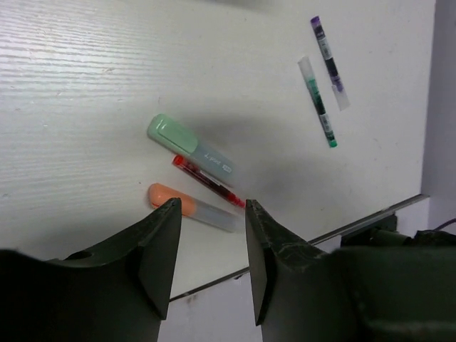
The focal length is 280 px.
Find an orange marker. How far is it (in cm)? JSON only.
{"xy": [197, 209], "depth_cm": 27.3}
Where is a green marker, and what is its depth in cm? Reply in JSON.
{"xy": [304, 63], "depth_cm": 36.9}
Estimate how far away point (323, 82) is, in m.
0.398
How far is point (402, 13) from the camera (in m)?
0.509
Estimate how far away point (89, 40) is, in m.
0.221
